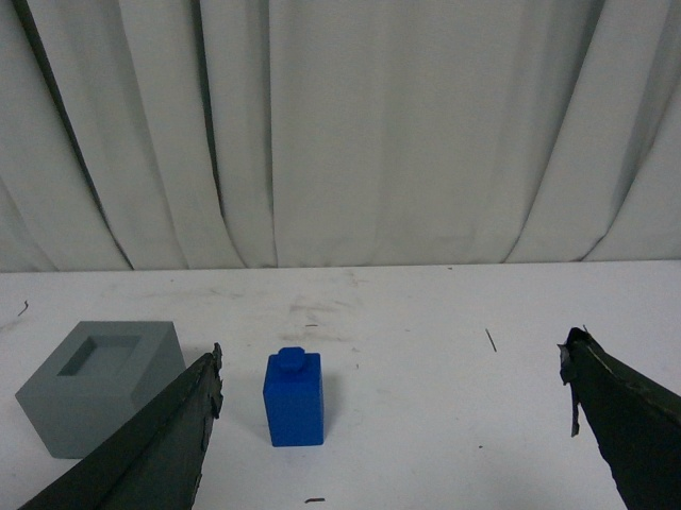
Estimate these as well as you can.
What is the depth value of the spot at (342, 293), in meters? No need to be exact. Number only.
0.57
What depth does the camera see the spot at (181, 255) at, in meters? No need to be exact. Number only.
0.61
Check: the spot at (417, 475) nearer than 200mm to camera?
No
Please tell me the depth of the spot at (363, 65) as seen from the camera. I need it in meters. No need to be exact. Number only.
0.45
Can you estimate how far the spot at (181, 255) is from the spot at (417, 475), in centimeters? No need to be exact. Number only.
43
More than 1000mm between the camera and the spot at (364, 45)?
No
